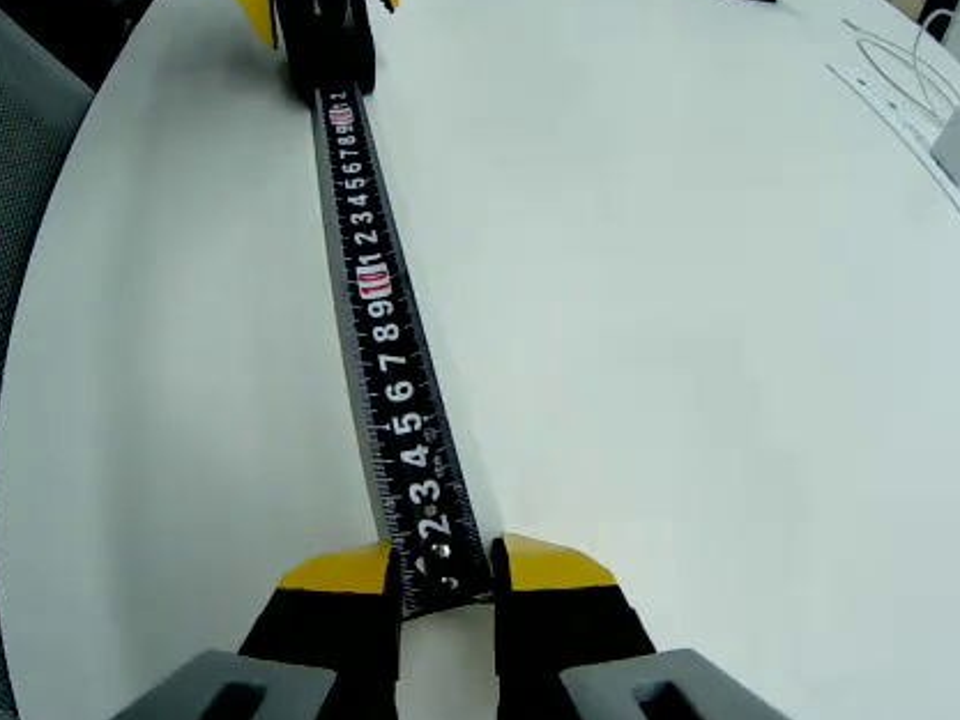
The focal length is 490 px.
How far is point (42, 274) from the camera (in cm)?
19.5
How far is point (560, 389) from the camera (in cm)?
15.1
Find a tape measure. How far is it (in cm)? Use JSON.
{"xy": [410, 468], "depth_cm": 13.0}
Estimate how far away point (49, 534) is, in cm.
12.8
